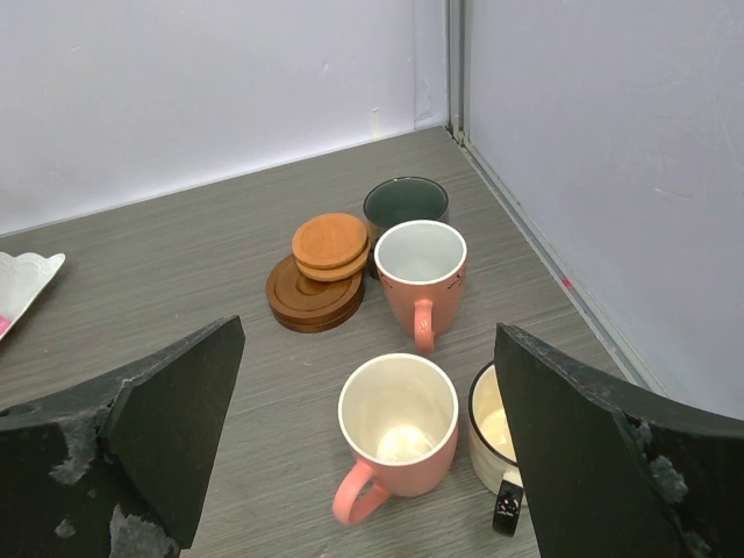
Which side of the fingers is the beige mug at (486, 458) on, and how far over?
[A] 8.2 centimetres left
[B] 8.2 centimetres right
[B]
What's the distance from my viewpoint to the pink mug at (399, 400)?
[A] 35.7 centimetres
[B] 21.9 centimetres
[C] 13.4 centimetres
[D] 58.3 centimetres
[A]
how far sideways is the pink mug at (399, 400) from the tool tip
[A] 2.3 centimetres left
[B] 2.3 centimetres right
[B]
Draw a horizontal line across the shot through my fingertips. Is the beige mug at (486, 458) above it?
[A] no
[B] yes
[A]
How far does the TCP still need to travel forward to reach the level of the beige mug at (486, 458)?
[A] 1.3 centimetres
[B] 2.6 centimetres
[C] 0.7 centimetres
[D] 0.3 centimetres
[B]
